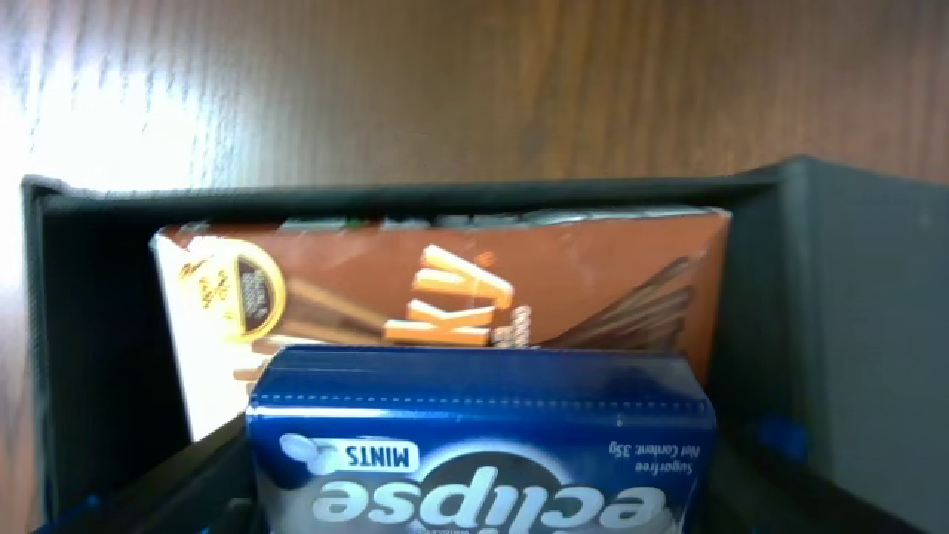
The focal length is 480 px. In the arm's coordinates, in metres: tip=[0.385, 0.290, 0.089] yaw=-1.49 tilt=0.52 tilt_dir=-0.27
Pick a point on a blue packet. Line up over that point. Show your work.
Blue packet: at (417, 439)
Going straight down, the gripper lands at: (469, 441)
Gap right in the picture: about -0.012 m
Gap up in the picture: about 0.006 m
Picture right, in the arm's axes = (cos(yaw), sin(yaw)) = (cos(-1.49), sin(-1.49)) = (0.081, -0.997)
Picture up, in the arm's axes = (-sin(yaw), cos(yaw)) = (0.997, 0.081)
Move = gap right * picture right + gap up * picture up = -0.012 * (0.081, -0.997) + 0.006 * (0.997, 0.081) = (0.005, 0.012) m
New position = tip + move = (0.385, 0.290) + (0.005, 0.012) = (0.390, 0.302) m
Distance to move = sqrt(0.005^2 + 0.012^2) = 0.013 m
Lined up before the move (within 0.02 m)? 0.013 < 0.02, so yes
